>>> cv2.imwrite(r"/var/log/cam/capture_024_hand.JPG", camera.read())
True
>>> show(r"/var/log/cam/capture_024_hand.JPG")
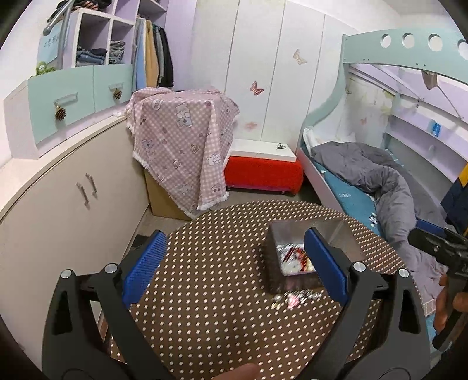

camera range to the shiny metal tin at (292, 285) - 7.8 in
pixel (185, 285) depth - 8.6 in
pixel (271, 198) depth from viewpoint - 61.0 in
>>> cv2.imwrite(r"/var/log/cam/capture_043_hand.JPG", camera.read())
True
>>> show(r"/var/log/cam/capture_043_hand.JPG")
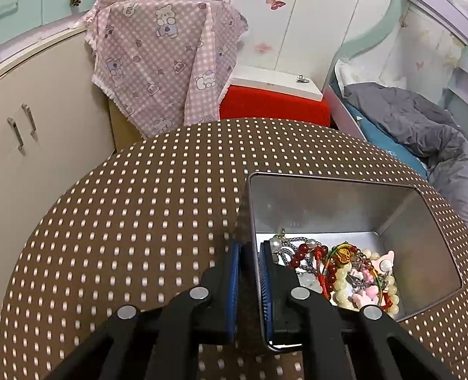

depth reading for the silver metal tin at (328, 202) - 6.3 in
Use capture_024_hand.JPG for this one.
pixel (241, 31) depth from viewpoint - 44.2 in
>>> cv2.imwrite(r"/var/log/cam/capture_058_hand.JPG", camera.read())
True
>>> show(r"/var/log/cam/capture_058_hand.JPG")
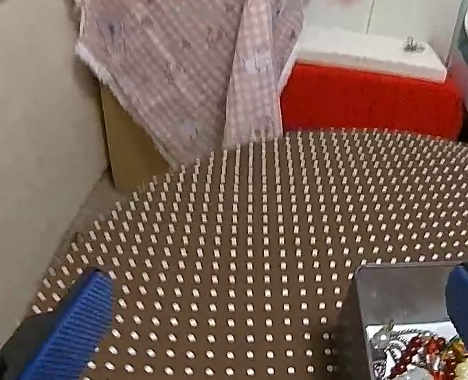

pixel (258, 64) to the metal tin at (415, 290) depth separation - 27.0 in
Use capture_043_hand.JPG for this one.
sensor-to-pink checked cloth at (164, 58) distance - 29.0 in
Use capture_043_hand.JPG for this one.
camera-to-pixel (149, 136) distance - 37.6 in
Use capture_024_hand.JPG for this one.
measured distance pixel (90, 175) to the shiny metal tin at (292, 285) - 29.6 in
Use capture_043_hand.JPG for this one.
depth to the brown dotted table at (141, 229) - 6.6 in
